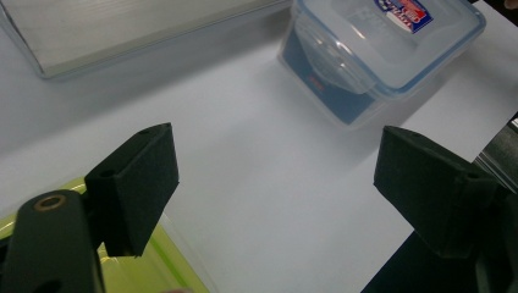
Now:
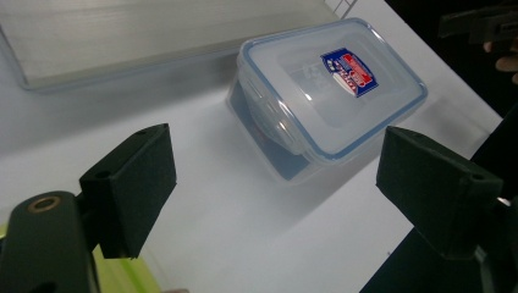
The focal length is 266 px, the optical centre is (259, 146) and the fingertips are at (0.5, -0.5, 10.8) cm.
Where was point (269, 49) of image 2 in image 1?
out of view
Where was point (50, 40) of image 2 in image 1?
[59, 27]
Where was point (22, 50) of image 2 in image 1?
[34, 40]
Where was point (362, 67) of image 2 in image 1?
[414, 3]
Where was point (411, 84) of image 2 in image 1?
[466, 15]
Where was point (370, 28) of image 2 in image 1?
out of view
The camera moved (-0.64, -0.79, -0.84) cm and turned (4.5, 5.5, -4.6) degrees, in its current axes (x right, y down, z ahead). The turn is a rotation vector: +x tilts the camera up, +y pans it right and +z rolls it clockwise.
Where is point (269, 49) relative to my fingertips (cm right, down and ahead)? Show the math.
In image 1: out of view, so can't triangulate
Depth ≈ 22.1 cm
Right of the camera = (x - centre x) * depth / focal length = (269 - 259) * 22.1 / 266 = 0.8 cm
Down from the camera = (y - centre y) * depth / focal length = (49 - 146) * 22.1 / 266 = -8.1 cm
From the fingertips = (right, down, depth) - fingertips = (0.8, -8.1, 22.1) - (0.5, -0.5, 10.8) = (0.3, -7.6, 11.3) cm
Between the fingers? no
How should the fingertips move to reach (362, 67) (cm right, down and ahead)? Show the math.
In image 1: (414, 3)
Lens distortion: too large to triangulate
Depth ≈ 25.4 cm
Right of the camera = (x - centre x) * depth / focal length = (362 - 259) * 25.4 / 266 = 9.8 cm
Down from the camera = (y - centre y) * depth / focal length = (67 - 146) * 25.4 / 266 = -7.5 cm
From the fingertips = (right, down, depth) - fingertips = (9.8, -7.5, 25.4) - (0.5, -0.5, 10.8) = (9.3, -7.0, 14.6) cm
Between the fingers? no
